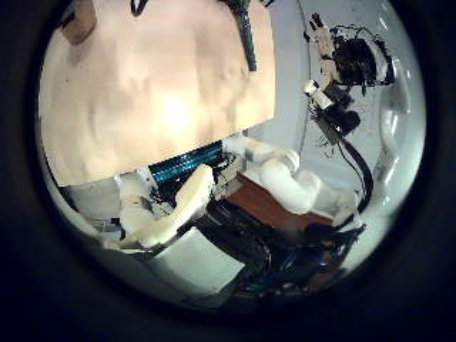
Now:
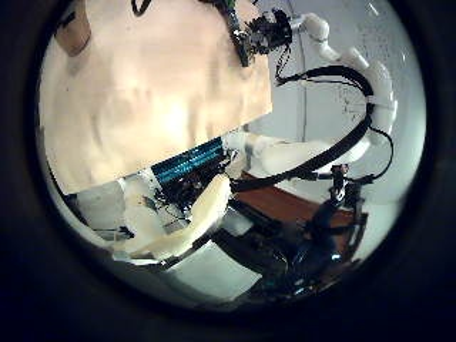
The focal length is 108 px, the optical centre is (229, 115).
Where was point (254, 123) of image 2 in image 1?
[255, 128]
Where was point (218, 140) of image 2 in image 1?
[218, 143]
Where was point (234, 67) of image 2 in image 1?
[239, 70]
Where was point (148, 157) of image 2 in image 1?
[146, 155]
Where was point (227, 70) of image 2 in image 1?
[232, 72]
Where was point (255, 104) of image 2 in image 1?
[258, 109]
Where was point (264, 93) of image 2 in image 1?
[267, 98]
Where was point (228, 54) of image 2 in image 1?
[235, 56]
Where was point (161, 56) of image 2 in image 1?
[166, 51]
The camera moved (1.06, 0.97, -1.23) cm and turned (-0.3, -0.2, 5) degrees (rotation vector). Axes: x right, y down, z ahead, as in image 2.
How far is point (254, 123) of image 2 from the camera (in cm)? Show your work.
Match in image 1: (255, 128)
Lens distortion: small
Without the rotation = (255, 128) rotated by (0.3, 0.2, -5) degrees = (256, 125)
Shift in x = 256 - 254 = 2 px, too small to triangulate
Depth ≈ 148.0 cm
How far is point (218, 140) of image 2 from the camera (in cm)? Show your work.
Match in image 1: (218, 143)
Lens distortion: small
Without the rotation = (218, 143) rotated by (0.3, 0.2, -5) degrees = (221, 143)
Shift in x = 221 - 218 = 3 px, too small to triangulate
Depth ≈ 50.0 cm
